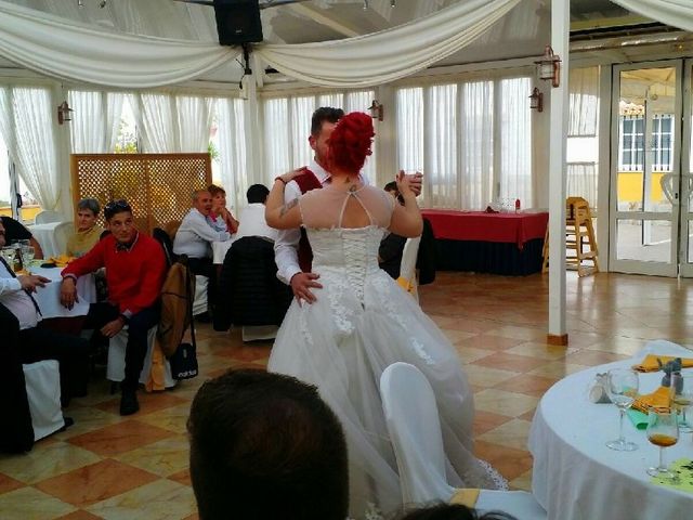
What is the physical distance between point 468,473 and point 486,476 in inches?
3.8

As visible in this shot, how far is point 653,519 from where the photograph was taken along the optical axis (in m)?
1.82

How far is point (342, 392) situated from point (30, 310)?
2.32m

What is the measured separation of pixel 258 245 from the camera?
6.11 metres

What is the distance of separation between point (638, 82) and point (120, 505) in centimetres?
840

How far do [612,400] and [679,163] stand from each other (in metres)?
7.91

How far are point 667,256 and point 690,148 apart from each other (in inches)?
52.9

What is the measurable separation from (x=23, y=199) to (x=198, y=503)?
10853 millimetres

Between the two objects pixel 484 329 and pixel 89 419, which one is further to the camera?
pixel 484 329

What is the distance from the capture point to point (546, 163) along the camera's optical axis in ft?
33.6

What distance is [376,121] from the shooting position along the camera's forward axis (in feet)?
38.9

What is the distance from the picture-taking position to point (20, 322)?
4312mm

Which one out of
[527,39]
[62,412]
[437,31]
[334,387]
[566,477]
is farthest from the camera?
[527,39]

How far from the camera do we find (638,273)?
31.9 ft

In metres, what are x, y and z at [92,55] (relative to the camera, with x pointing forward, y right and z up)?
(5.50, -1.85, 1.49)

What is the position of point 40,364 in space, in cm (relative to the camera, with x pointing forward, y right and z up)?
(422, -171, -58)

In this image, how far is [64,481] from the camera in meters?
3.68

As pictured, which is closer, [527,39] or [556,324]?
[556,324]

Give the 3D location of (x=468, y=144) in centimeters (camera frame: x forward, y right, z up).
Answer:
(1091, 176, 167)

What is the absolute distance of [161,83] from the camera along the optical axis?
596cm

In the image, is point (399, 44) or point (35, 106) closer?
point (399, 44)

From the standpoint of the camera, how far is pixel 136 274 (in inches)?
193

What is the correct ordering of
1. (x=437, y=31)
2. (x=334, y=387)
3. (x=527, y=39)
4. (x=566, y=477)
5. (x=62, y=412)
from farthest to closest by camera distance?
(x=527, y=39) → (x=437, y=31) → (x=62, y=412) → (x=334, y=387) → (x=566, y=477)
